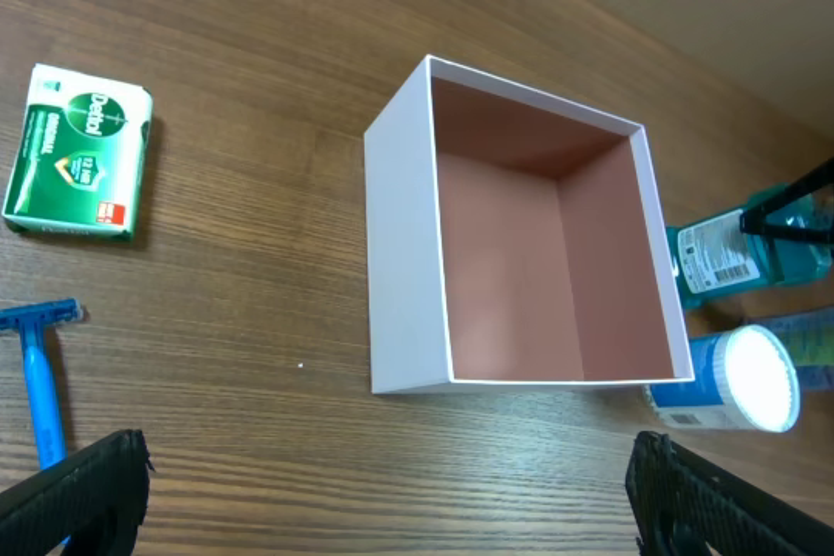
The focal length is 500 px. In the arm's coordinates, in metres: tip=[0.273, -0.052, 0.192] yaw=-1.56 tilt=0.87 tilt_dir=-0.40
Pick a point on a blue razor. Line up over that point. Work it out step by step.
Blue razor: pixel (39, 379)
Spot straight below the gripper: (224, 445)
Gap right in the picture ≈ -0.090 m
Gap up in the picture ≈ 0.028 m
Picture right, in the arm's axes = (cos(yaw), sin(yaw)) = (cos(-1.56), sin(-1.56)) = (0.011, -1.000)
Picture up, in the arm's axes = (-sin(yaw), cos(yaw)) = (1.000, 0.011)
Move = gap right · picture right + gap up · picture up = -0.090 · (0.011, -1.000) + 0.028 · (1.000, 0.011) = (0.027, 0.090) m
New position = tip + move = (0.273, -0.052) + (0.027, 0.090) = (0.300, 0.038) m
Length of the move = √(0.027² + 0.090²) = 0.094 m
Already lined up (within 0.02 m)? 0.094 ≥ 0.02, so no
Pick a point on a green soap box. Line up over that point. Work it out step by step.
Green soap box: pixel (77, 152)
Spot straight below the gripper: (224, 445)
Gap right in the picture ≈ -0.092 m
Gap up in the picture ≈ 0.141 m
Picture right, in the arm's axes = (cos(yaw), sin(yaw)) = (cos(-1.56), sin(-1.56)) = (0.011, -1.000)
Picture up, in the arm's axes = (-sin(yaw), cos(yaw)) = (1.000, 0.011)
Move = gap right · picture right + gap up · picture up = -0.092 · (0.011, -1.000) + 0.141 · (1.000, 0.011) = (0.140, 0.094) m
New position = tip + move = (0.273, -0.052) + (0.140, 0.094) = (0.413, 0.042) m
Length of the move = √(0.140² + 0.094²) = 0.169 m
Already lined up (within 0.02 m)? 0.169 ≥ 0.02, so no
